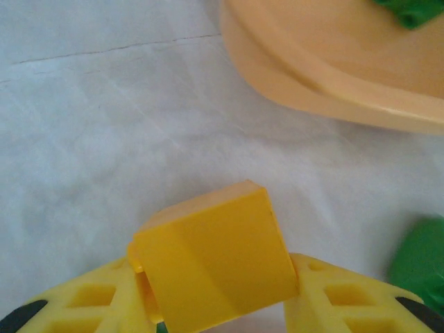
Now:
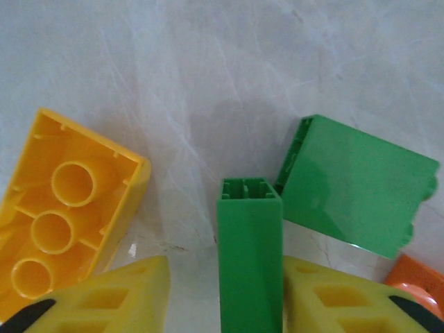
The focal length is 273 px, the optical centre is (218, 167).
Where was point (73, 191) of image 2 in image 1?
out of view
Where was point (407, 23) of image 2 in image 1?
[126, 193]
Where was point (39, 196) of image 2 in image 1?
out of view
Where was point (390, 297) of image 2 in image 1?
on the gripper
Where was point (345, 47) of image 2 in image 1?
[90, 221]
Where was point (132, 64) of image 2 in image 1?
out of view
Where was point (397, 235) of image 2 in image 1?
out of view
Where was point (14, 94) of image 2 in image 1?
out of view
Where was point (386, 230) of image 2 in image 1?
out of view
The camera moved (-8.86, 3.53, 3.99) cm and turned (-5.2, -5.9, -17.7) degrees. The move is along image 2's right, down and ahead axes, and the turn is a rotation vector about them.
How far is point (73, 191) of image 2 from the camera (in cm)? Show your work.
Same point in image 1: out of view, so can't triangulate
Depth by eye ≈ 7.7 cm
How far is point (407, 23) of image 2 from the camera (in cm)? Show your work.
Same point in image 1: (126, 193)
Lens distortion: small
Without the rotation = (126, 193) rotated by (5.2, 5.9, 17.7) degrees = (156, 144)
Disparity in x = 156 − 407 = -251 px
Pixels from centre = 156 − 218 = -62 px
Depth = (focal length × move right − pixels from centre × move ahead) ÷ disparity = (273 × (-8.86) − (-62) × 3.99) ÷ (-251) = (-2418.78 − (-247.38)) ÷ (-251) = -2171.4 ÷ (-251) = 8.7 cm
